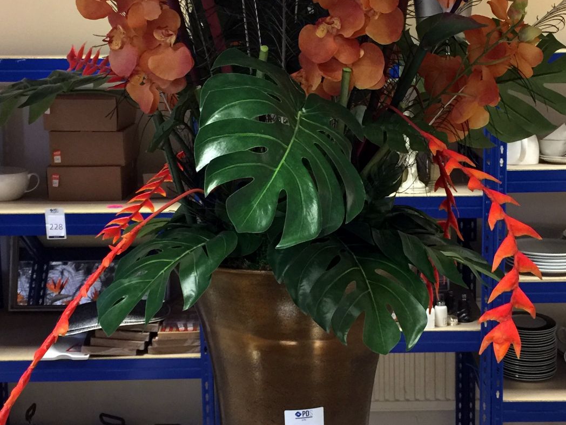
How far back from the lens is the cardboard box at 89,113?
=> 127.2 in
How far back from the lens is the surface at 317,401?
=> 63.6 in
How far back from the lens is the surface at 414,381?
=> 146.6 in
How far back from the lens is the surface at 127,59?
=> 60.6 in
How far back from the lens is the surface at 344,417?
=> 64.2 in
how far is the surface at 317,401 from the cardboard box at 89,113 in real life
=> 70.8 in
